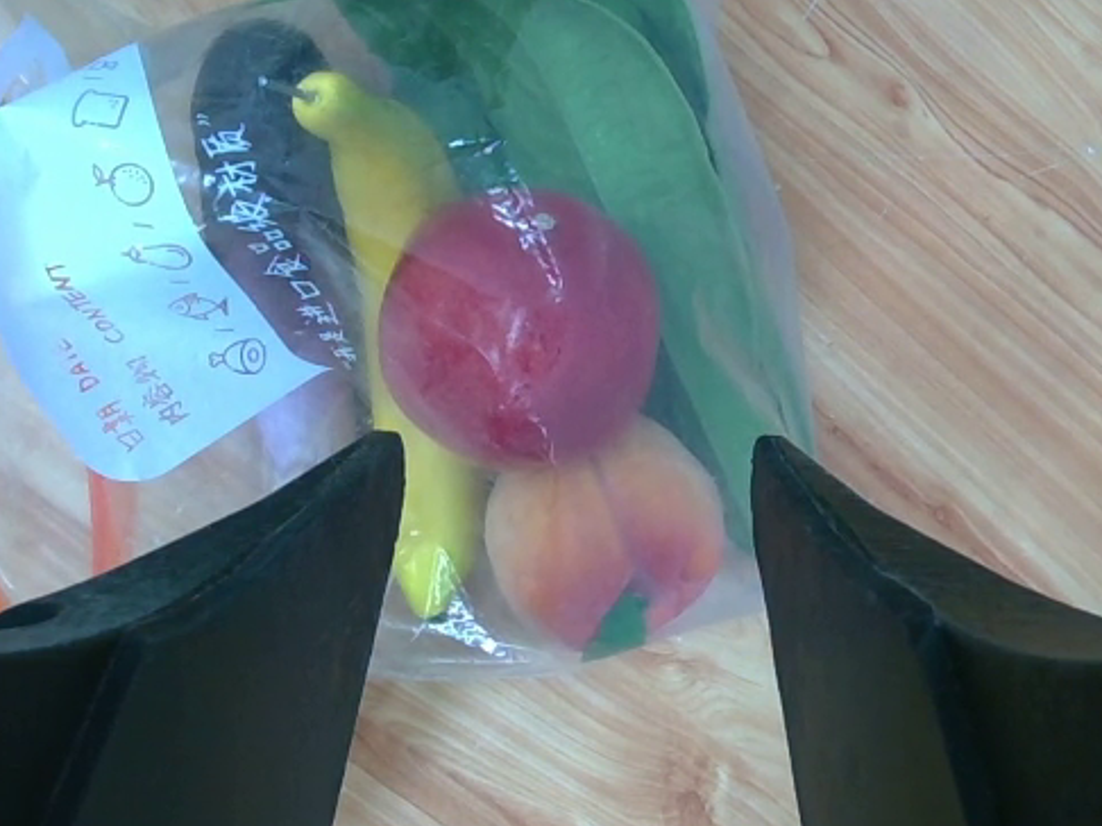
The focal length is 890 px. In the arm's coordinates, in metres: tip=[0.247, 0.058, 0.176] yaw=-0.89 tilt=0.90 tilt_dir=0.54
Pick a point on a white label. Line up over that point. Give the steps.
White label: at (46, 209)
Spot straight below the gripper: (536, 425)
Gap right in the picture ≈ -0.104 m
Gap up in the picture ≈ 0.047 m
Picture right, in the arm's axes = (cos(yaw), sin(yaw)) = (cos(-0.89), sin(-0.89)) = (0.629, -0.777)
Picture up, in the arm's axes = (-sin(yaw), cos(yaw)) = (0.777, 0.629)
Move = gap right × picture right + gap up × picture up = -0.104 × (0.629, -0.777) + 0.047 × (0.777, 0.629) = (-0.029, 0.110) m
Target = tip + move = (0.247, 0.058) + (-0.029, 0.110) = (0.218, 0.168) m
Distance to move = √((-0.029)² + 0.110²) = 0.114 m
Lined up before moving (within 0.02 m)? 0.114 ≥ 0.02, so no
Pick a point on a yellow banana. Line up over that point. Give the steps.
Yellow banana: at (388, 164)
Spot straight below the gripper: (536, 425)
Gap right in the picture ≈ -0.037 m
Gap up in the picture ≈ 0.067 m
Picture right, in the arm's axes = (cos(yaw), sin(yaw)) = (cos(-0.89), sin(-0.89)) = (0.629, -0.777)
Picture up, in the arm's axes = (-sin(yaw), cos(yaw)) = (0.777, 0.629)
Move = gap right × picture right + gap up × picture up = -0.037 × (0.629, -0.777) + 0.067 × (0.777, 0.629) = (0.029, 0.071) m
Target = tip + move = (0.247, 0.058) + (0.029, 0.071) = (0.276, 0.129) m
Distance to move = √(0.029² + 0.071²) = 0.077 m
Lined up before moving (within 0.02 m)? 0.077 ≥ 0.02, so no
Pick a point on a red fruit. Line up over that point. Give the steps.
Red fruit: at (520, 307)
Spot straight below the gripper: (536, 425)
Gap right in the picture ≈ -0.004 m
Gap up in the picture ≈ 0.029 m
Picture right, in the arm's axes = (cos(yaw), sin(yaw)) = (cos(-0.89), sin(-0.89)) = (0.629, -0.777)
Picture up, in the arm's axes = (-sin(yaw), cos(yaw)) = (0.777, 0.629)
Move = gap right × picture right + gap up × picture up = -0.004 × (0.629, -0.777) + 0.029 × (0.777, 0.629) = (0.020, 0.021) m
Target = tip + move = (0.247, 0.058) + (0.020, 0.021) = (0.267, 0.079) m
Distance to move = √(0.020² + 0.021²) = 0.029 m
Lined up before moving (within 0.02 m)? 0.029 ≥ 0.02, so no
